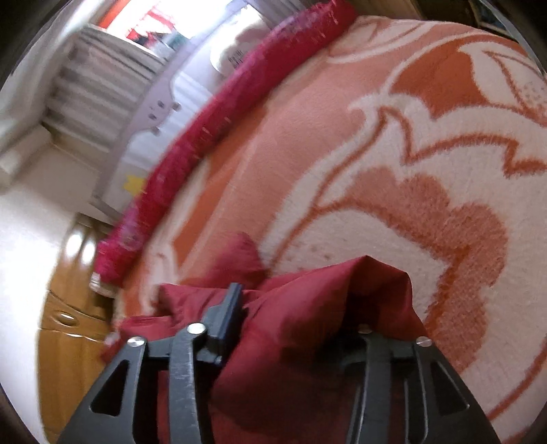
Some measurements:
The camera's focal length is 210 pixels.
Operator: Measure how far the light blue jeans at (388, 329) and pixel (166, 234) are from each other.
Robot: not in view
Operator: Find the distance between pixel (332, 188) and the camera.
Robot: 24.2 centimeters
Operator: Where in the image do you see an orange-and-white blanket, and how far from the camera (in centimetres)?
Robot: (393, 143), 20.2 centimeters
